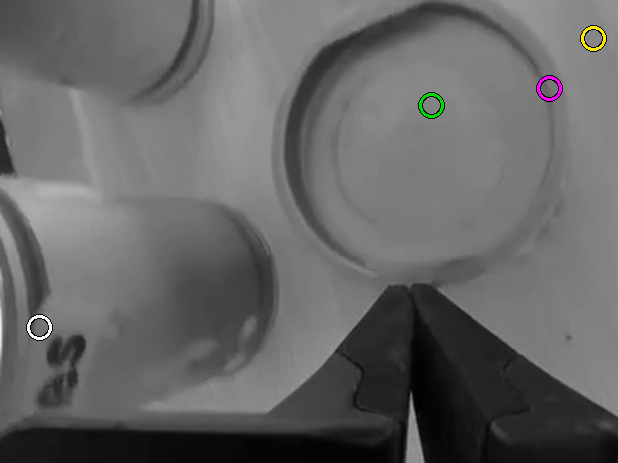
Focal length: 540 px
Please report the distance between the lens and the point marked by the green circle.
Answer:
116 mm
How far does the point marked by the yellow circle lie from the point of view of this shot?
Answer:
278 mm
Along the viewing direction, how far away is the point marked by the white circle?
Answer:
111 mm
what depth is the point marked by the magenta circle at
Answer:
103 mm
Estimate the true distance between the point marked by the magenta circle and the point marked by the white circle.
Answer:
112 mm
